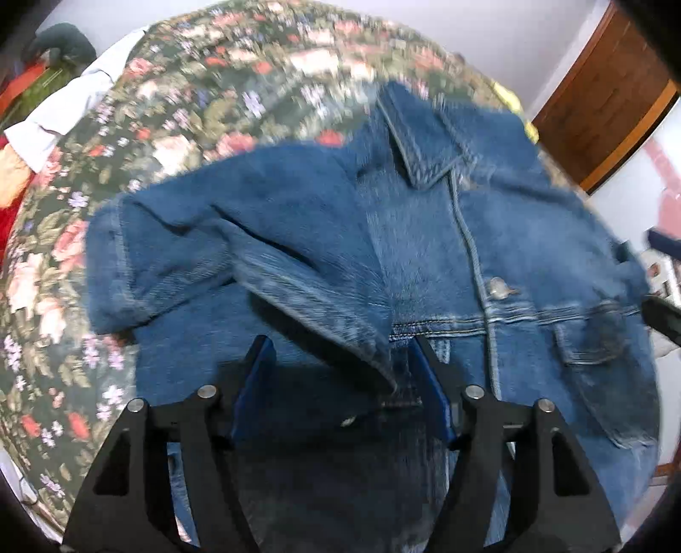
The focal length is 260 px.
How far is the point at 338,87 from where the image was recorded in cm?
21.2

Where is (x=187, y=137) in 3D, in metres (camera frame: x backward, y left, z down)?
(-0.203, 0.156, -0.139)

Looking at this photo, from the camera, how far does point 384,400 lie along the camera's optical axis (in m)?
0.131

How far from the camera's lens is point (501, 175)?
203 millimetres

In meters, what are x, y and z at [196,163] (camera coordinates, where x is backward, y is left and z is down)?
(-0.206, 0.139, -0.107)

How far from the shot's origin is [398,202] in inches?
7.46

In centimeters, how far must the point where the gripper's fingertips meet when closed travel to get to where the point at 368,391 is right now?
3.2

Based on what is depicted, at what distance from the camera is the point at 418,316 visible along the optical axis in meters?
0.156

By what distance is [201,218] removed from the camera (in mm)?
137

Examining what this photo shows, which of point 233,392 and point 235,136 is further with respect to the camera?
point 235,136

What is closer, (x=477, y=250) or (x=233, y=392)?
(x=233, y=392)

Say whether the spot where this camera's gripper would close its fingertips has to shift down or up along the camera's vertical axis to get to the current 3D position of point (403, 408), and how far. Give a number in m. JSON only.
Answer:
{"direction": "down", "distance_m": 0.041}

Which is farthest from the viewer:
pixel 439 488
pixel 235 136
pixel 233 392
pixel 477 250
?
pixel 235 136

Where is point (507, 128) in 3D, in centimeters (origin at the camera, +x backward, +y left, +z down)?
(-20.3, -17.7, -15.6)

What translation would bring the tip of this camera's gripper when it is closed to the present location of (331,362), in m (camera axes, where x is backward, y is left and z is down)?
(-0.004, 0.005, 0.012)

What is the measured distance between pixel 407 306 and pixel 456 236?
73mm

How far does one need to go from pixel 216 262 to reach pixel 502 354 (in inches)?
7.29

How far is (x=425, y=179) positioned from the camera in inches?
7.38

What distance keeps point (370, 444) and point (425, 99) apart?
28.4cm

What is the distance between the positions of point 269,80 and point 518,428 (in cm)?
31.6

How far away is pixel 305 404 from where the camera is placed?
0.126 meters

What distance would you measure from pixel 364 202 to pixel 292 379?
0.426 feet

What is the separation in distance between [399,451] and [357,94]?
0.965 ft

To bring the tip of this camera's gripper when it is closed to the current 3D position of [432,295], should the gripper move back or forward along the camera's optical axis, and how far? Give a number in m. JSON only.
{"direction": "forward", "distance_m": 0.033}

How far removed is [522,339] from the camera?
5.74 inches

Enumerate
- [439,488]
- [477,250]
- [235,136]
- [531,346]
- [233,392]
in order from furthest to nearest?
[235,136] → [477,250] → [531,346] → [439,488] → [233,392]

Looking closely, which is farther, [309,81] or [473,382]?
[309,81]
